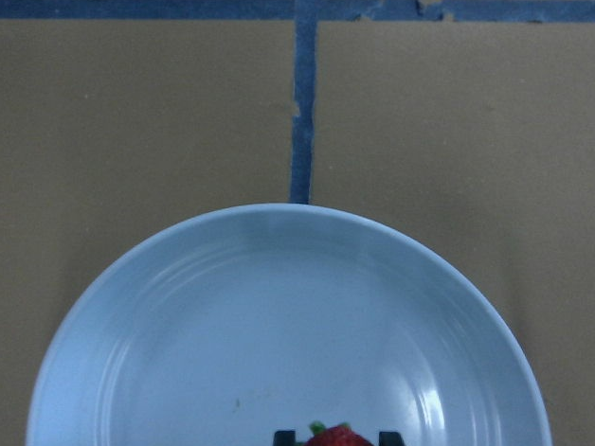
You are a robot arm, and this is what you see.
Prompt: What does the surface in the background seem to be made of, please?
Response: Seemingly ceramic or stone tiles

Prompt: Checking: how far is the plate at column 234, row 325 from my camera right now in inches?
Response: 7.3

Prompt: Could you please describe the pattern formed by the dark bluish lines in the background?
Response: Straight lines meeting in a grid

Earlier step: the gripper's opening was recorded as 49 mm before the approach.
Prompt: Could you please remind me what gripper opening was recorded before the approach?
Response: The gripper opening was recorded as 49 mm.

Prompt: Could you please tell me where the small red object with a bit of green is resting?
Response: It appears to be on the round, pale plate.

